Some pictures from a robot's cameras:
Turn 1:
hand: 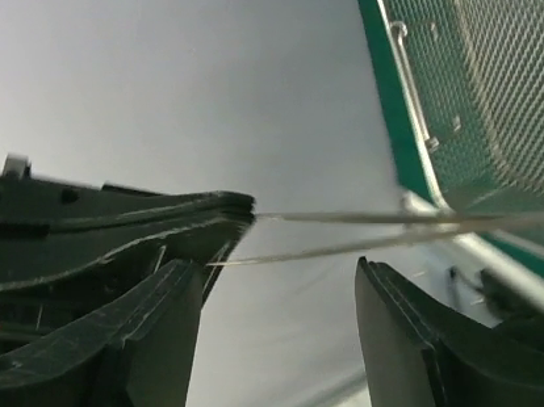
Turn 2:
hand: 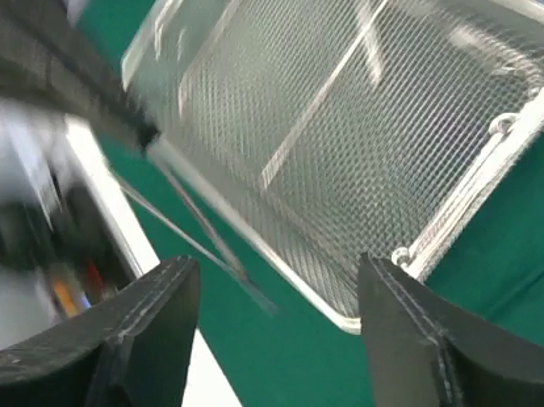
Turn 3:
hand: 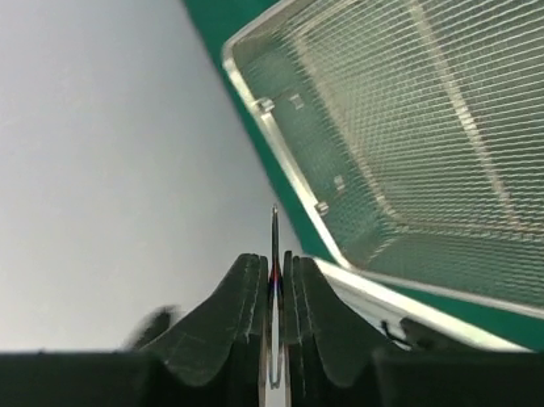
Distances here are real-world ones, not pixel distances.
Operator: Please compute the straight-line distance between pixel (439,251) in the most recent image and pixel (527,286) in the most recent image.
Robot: About 10.5 cm
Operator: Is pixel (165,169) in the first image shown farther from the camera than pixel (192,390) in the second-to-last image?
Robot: Yes
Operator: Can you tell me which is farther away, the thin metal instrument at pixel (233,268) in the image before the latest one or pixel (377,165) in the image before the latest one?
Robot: The thin metal instrument at pixel (233,268) in the image before the latest one
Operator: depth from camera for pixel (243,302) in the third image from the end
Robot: About 75.6 cm
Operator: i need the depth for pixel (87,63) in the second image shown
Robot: About 16.8 cm
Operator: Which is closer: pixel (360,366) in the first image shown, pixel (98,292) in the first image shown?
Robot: Pixel (98,292) in the first image shown
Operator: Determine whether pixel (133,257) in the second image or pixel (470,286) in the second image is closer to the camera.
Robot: Pixel (470,286) in the second image
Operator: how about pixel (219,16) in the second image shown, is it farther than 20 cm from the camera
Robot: Yes
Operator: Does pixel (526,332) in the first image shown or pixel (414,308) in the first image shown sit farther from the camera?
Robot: Pixel (526,332) in the first image shown
